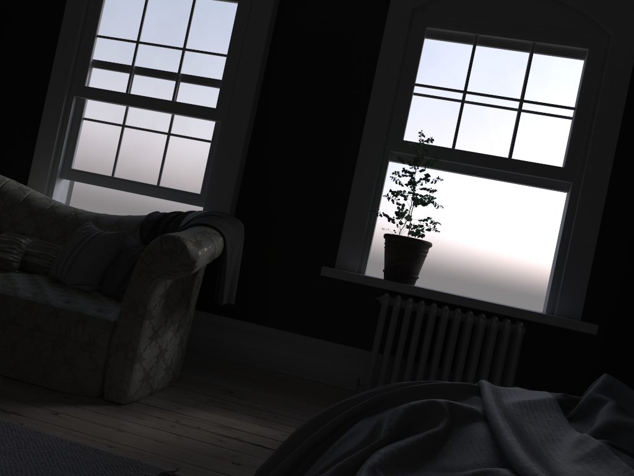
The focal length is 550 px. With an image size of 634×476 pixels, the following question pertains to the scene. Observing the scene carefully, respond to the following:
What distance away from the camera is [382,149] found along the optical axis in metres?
4.27

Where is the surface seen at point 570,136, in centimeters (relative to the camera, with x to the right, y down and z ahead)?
(189, -84, 409)

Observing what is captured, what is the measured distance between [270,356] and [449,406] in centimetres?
322

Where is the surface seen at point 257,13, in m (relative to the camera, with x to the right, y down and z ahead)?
(-0.48, -1.92, 4.48)

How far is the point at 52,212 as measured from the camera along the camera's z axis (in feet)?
13.6

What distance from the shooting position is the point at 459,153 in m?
4.20

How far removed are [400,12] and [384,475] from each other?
401 centimetres

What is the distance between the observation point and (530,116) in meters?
4.16

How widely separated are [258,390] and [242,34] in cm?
285

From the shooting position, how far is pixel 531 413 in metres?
1.43

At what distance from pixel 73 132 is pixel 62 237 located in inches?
48.0

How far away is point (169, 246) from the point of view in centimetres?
288

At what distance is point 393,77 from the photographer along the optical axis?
14.0ft

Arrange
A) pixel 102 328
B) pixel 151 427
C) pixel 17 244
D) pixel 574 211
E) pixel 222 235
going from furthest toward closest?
pixel 574 211, pixel 17 244, pixel 222 235, pixel 102 328, pixel 151 427

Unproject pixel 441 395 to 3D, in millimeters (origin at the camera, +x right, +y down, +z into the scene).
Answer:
(373, 438, 1641)

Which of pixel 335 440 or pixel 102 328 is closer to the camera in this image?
pixel 335 440

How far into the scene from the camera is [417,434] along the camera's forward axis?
3.90 ft

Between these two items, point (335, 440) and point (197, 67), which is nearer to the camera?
point (335, 440)

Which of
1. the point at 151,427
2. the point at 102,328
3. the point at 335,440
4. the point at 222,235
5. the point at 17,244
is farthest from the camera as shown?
the point at 17,244

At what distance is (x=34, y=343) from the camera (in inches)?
118

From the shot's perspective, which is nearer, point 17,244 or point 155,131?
point 17,244

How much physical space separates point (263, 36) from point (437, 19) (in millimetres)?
1388

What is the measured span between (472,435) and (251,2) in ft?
13.7
